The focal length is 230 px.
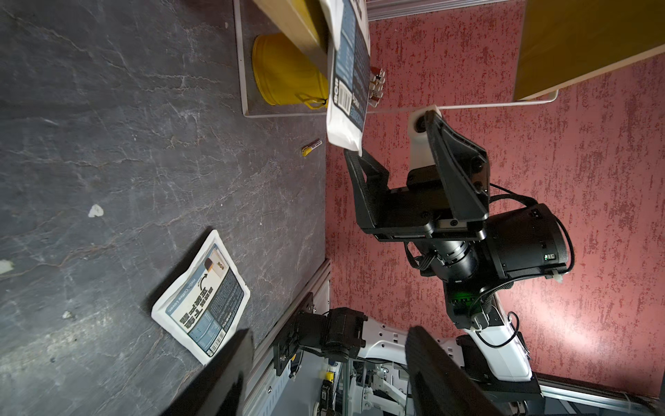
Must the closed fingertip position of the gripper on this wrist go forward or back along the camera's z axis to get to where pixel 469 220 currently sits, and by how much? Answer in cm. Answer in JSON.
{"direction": "forward", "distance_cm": 8.0}

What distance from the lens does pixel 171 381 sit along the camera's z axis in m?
0.226

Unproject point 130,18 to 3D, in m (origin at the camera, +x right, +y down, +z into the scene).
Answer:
(-0.153, -0.135, 0.179)

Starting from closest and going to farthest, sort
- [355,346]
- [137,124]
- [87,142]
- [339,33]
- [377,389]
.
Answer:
[339,33]
[87,142]
[137,124]
[355,346]
[377,389]

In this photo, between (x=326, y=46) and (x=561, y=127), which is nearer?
(x=326, y=46)

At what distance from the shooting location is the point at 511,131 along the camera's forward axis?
651mm

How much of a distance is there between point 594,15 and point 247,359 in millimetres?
276

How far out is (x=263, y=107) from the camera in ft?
1.197

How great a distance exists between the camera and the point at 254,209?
356 mm

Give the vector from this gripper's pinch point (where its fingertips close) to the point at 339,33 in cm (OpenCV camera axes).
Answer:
(0.4, -12.6, 1.4)

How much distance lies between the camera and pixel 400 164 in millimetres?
732

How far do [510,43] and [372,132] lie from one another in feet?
1.375

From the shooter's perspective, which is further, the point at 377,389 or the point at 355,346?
the point at 377,389

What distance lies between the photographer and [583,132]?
2.002ft

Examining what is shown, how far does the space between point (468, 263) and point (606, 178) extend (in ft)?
2.258

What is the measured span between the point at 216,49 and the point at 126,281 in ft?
0.785

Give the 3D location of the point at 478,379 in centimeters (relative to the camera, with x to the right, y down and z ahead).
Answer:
(26.0, 28.3, 40.6)

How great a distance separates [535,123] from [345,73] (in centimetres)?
76.2

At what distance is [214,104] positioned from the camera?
26.8 cm

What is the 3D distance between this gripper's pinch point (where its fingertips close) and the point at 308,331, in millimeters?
437

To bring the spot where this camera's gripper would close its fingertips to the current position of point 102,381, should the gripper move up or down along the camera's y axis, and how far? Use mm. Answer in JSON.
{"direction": "down", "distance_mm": 68}

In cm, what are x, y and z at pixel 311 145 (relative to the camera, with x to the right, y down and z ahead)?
(-4.6, -14.4, 58.8)

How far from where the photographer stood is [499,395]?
1.255 ft

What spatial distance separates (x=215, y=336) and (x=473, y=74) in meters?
0.826

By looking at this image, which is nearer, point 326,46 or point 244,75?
point 326,46

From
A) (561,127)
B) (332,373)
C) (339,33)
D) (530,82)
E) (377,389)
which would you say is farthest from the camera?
(377,389)

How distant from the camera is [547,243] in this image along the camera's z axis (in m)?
0.219
